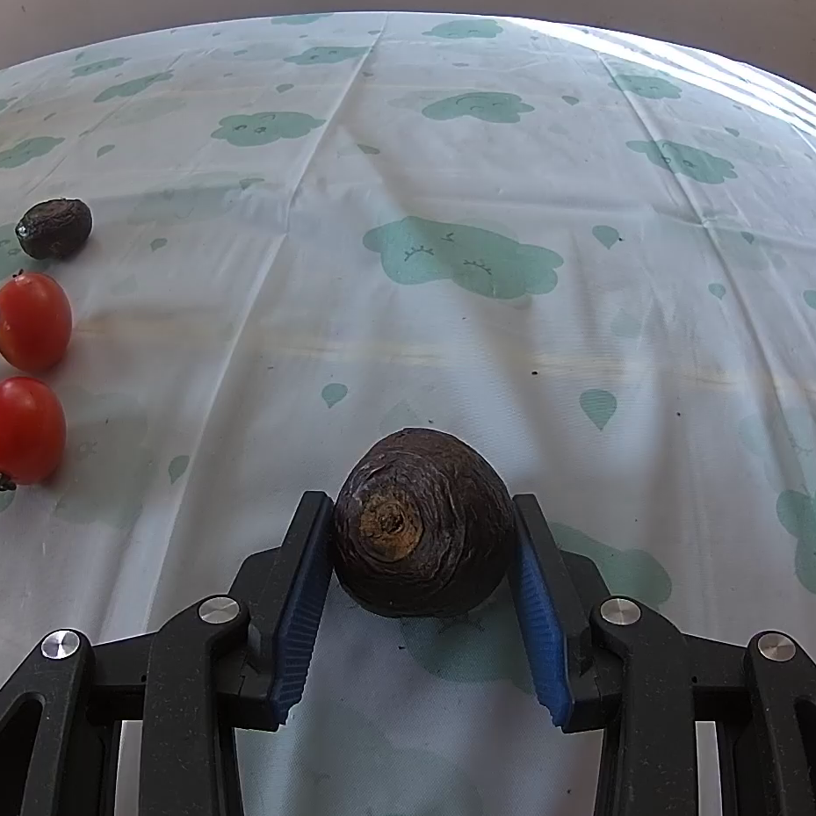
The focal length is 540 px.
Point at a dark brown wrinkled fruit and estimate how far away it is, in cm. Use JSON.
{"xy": [425, 532], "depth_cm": 10.1}
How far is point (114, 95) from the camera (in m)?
0.33
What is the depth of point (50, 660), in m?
0.06
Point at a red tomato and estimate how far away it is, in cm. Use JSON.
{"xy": [30, 314], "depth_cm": 14.3}
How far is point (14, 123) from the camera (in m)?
0.32
